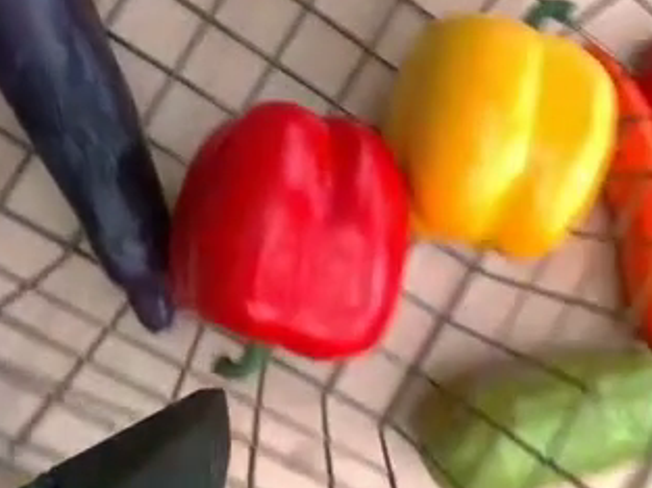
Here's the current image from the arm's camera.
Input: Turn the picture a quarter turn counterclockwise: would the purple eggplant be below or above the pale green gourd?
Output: below
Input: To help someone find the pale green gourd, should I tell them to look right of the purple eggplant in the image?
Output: yes
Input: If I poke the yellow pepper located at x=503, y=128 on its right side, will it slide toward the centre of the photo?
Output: yes
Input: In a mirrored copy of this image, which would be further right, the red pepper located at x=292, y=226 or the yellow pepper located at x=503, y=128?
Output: the red pepper
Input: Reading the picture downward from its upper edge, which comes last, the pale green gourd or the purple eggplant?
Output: the pale green gourd
